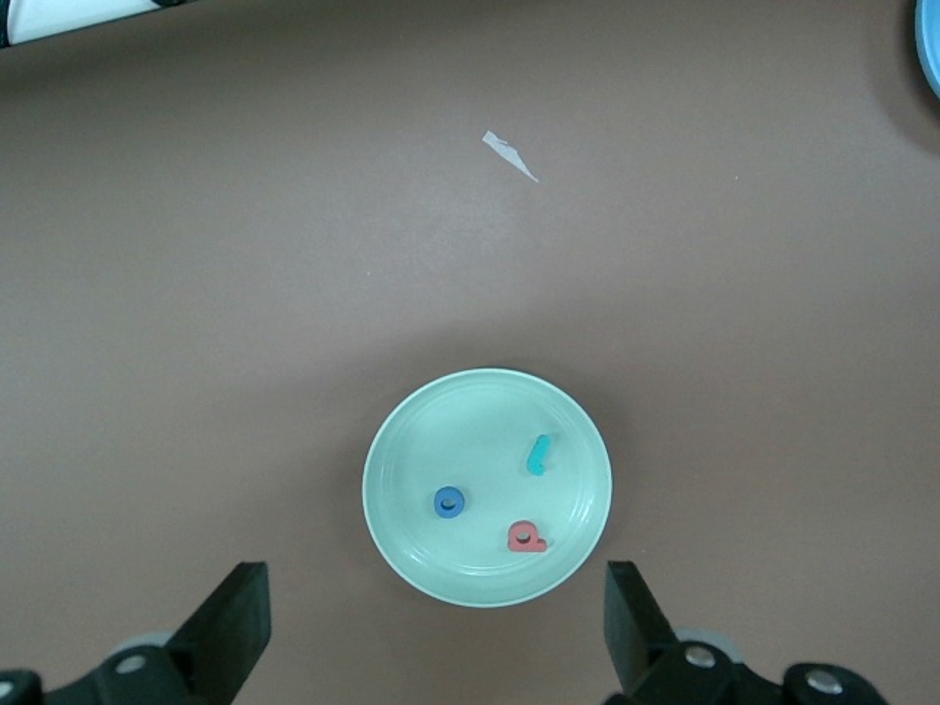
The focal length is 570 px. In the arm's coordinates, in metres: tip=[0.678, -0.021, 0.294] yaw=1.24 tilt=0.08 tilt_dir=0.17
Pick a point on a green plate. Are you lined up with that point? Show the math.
Green plate: pixel (467, 432)
Going straight down, the gripper lands at: (447, 382)
Gap right in the image ≈ 0.015 m
Gap up in the image ≈ -0.046 m
Image right, in the arm's axes = (cos(yaw), sin(yaw)) = (cos(1.24), sin(1.24)) = (0.325, 0.946)
Image up, in the arm's axes = (-sin(yaw), cos(yaw)) = (-0.946, 0.325)
Move = gap right · image right + gap up · image up = 0.015 · (0.325, 0.946) + (-0.046) · (-0.946, 0.325) = (0.048, -0.001) m
New position = tip + move = (0.678, -0.021) + (0.048, -0.001) = (0.726, -0.022) m
Length of the move = √(0.048² + (-0.001)²) = 0.048 m
Lined up (within 0.02 m)? 0.048 ≥ 0.02, so no
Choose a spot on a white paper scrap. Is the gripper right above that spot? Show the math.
White paper scrap: pixel (501, 146)
Going straight down, the gripper lands at: (447, 382)
Gap right in the image ≈ 0.047 m
Gap up in the image ≈ 0.181 m
Image right, in the arm's axes = (cos(yaw), sin(yaw)) = (cos(1.24), sin(1.24)) = (0.325, 0.946)
Image up, in the arm's axes = (-sin(yaw), cos(yaw)) = (-0.946, 0.325)
Move = gap right · image right + gap up · image up = 0.047 · (0.325, 0.946) + 0.181 · (-0.946, 0.325) = (-0.156, 0.103) m
New position = tip + move = (0.678, -0.021) + (-0.156, 0.103) = (0.522, 0.082) m
Length of the move = √((-0.156)² + 0.103²) = 0.187 m
Lined up (within 0.02 m)? 0.187 ≥ 0.02, so no
